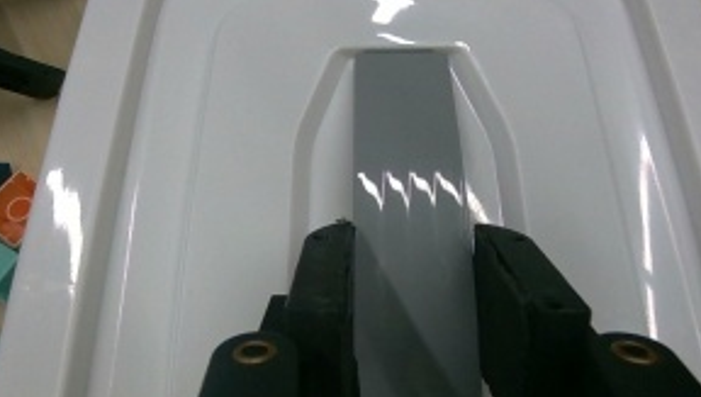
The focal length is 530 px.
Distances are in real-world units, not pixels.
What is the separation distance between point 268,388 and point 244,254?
2.00 inches

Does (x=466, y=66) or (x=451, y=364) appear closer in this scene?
(x=451, y=364)

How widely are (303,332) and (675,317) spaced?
73 mm

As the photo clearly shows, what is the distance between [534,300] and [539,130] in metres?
0.067

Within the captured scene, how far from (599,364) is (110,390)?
81 millimetres

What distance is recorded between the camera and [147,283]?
0.105 metres

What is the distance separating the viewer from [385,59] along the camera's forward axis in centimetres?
12.9

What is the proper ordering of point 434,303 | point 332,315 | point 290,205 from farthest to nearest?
point 290,205, point 434,303, point 332,315

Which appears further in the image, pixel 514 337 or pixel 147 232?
pixel 147 232

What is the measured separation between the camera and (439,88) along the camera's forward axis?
12.3 cm

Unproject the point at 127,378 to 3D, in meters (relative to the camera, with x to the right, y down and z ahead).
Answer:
(-0.040, 0.033, 0.095)

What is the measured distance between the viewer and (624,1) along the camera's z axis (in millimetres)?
149

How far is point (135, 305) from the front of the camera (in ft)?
0.335

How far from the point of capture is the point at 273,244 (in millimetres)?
110

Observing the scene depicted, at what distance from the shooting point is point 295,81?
0.445 feet

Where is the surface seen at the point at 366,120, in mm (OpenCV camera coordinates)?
(4, -17, 118)

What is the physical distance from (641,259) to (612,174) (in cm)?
2.3

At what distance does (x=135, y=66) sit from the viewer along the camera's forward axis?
0.133 metres

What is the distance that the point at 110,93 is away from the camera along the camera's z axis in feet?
0.410

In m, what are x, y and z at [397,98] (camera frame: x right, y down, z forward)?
(0.011, -0.022, 0.121)

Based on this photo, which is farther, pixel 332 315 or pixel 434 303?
pixel 434 303

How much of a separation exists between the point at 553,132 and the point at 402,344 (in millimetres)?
68

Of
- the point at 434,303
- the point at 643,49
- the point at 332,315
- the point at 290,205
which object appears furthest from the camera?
the point at 643,49
